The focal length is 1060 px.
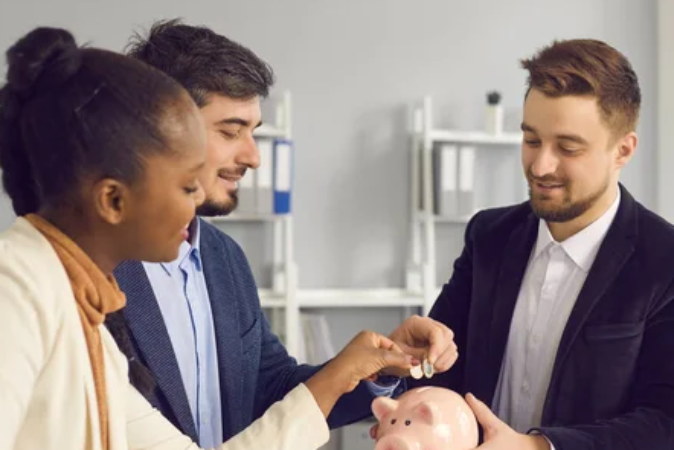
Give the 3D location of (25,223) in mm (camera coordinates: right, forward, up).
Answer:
(-331, 1132, 1)

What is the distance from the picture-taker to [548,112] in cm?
192

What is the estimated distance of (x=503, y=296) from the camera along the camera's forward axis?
78.9 inches

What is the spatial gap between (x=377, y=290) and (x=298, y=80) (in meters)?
1.00

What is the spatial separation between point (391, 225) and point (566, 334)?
2.96 metres

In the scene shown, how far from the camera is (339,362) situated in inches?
61.5

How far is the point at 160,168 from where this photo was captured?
3.81 feet

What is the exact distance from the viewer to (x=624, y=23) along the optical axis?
16.8 ft

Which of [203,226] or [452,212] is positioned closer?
[203,226]

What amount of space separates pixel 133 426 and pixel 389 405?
42 cm

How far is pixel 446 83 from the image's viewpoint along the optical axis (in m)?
4.87

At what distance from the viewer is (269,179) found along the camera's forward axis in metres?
4.39

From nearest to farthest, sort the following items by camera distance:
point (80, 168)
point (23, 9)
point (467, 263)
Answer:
point (80, 168) → point (467, 263) → point (23, 9)

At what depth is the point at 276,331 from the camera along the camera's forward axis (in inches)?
178

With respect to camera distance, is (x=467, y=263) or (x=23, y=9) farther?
(x=23, y=9)

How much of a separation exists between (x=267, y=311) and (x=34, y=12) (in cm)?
159

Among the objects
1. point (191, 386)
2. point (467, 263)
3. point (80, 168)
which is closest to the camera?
point (80, 168)

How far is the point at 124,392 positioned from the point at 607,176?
1.07m

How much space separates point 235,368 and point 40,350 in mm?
778

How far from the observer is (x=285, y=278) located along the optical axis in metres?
4.51

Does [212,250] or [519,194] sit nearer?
[212,250]

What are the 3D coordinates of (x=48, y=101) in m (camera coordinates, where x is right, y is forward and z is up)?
(-0.31, 1.15, 0.13)

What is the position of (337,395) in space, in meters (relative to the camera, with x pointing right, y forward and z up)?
(0.00, 1.51, -0.24)
